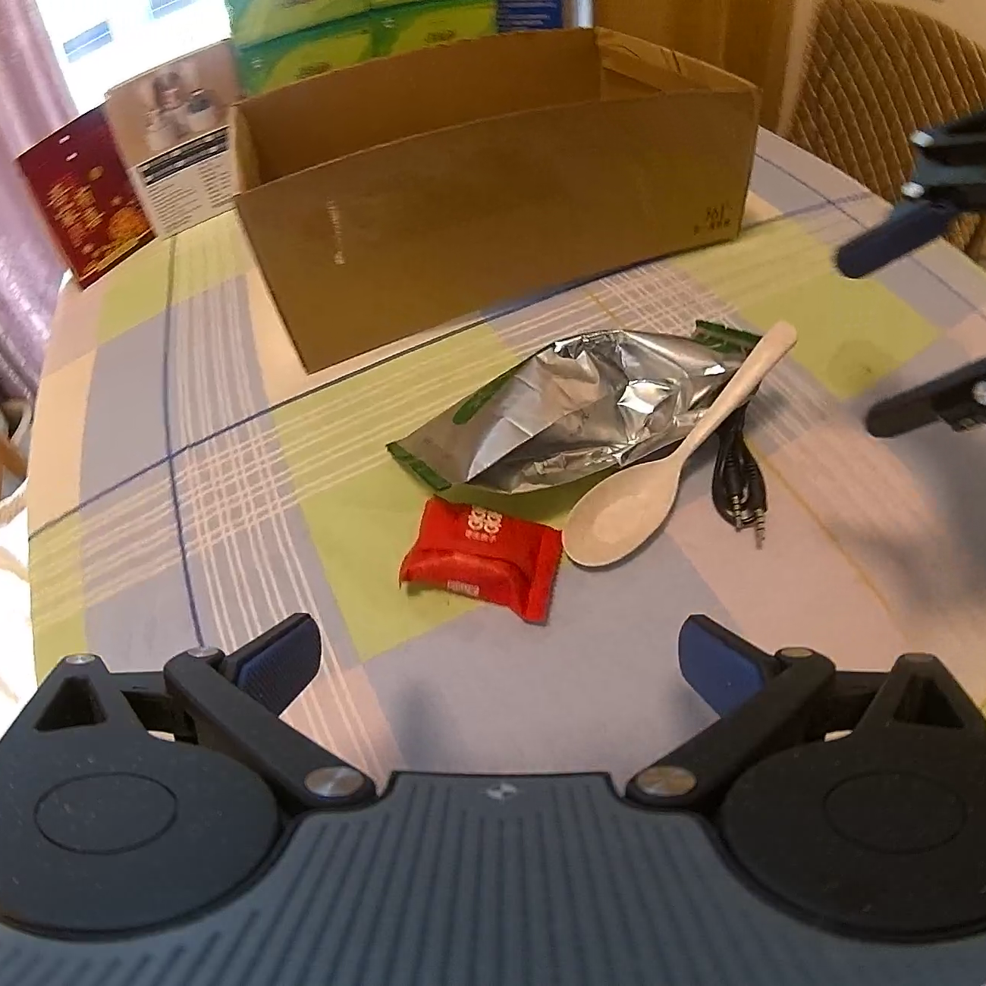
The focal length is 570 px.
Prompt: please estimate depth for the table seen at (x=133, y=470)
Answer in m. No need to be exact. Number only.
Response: 0.30

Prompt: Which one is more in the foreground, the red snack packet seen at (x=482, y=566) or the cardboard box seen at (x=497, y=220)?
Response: red snack packet

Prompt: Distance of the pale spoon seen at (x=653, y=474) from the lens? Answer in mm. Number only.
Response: 256

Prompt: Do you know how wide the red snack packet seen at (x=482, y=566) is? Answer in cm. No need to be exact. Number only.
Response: 4

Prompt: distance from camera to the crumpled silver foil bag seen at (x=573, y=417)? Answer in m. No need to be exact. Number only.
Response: 0.24

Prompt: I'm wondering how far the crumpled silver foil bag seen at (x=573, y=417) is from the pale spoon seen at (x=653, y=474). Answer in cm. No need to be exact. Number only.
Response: 5

